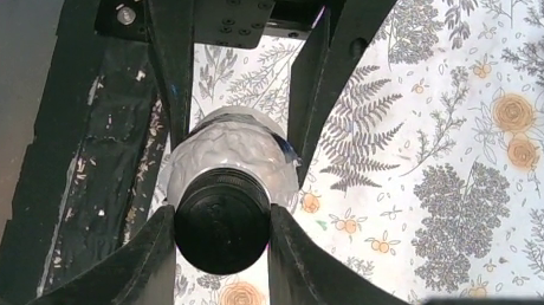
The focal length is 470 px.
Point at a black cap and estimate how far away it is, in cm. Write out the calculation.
Position in the image: (224, 209)
Opposite edges: (222, 168), (222, 273)
Span in the image = 273 - 168 = 105 px
Actual span ~ 3.3 cm
Distance = focal length * actual span / span in the image = 470 * 3.3 / 105 = 14.8 cm
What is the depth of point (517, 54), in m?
0.470
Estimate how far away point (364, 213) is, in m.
0.450
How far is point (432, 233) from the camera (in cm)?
44.2
